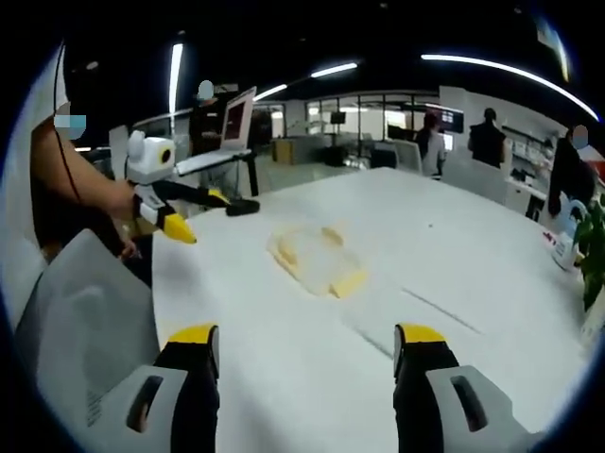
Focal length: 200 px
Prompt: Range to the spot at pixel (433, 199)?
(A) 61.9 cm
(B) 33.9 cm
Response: (A) 61.9 cm

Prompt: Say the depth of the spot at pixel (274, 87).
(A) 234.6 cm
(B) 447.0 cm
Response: (B) 447.0 cm

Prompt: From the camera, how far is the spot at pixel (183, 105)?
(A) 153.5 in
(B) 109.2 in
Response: (A) 153.5 in

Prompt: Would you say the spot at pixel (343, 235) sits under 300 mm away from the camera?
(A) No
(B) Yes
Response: (A) No

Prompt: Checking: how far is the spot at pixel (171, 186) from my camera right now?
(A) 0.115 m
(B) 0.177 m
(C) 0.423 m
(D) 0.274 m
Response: (D) 0.274 m

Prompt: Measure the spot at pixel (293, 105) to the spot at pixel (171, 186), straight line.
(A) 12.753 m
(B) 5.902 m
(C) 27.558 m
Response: (B) 5.902 m

